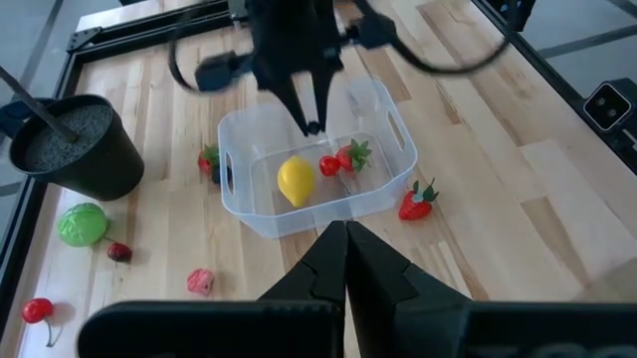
- If the strawberry seen at (416,208) tows the lemon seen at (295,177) behind it, which way is the pair heading in the image, right or left?
- right
- If the robot shifts sideways to the camera's right, does it go away from or toward the dark pot seen at (103,174)?
- away from
- Pick the item nearer the photo's left edge: the lemon or the strawberry seen at (416,208)?
- the lemon
- To hold on to the part of the dark pot seen at (103,174) with a single half-width crop, which side should I cut away, right or left?
- right
